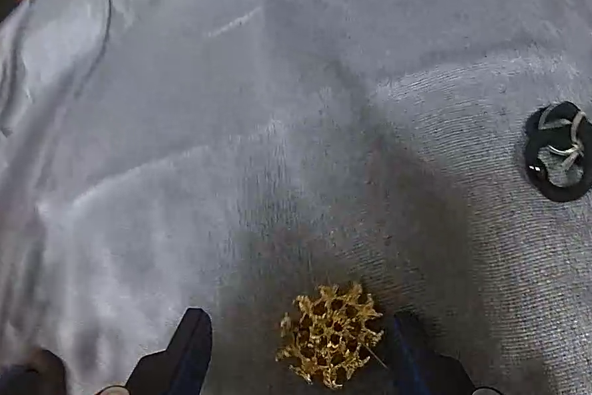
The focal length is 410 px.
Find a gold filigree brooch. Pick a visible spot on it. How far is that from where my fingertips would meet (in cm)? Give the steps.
Where the fingertips would meet: at (295, 321), depth ≈ 12.9 cm
Gold filigree brooch: at (332, 333), depth ≈ 13.1 cm
Forward = object depth - fingertip depth = 13.1 - 12.9 = 0.2 cm
Right of the fingertips ≈ 1.2 cm
Down from the fingertips ≈ 0.5 cm
Total distance = √(forward² + right² + down²) = √(0.2² + 1.2² + 0.5²) = 1.3 cm
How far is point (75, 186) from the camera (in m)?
0.286
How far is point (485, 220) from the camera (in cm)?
12.8
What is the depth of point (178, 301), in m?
0.178
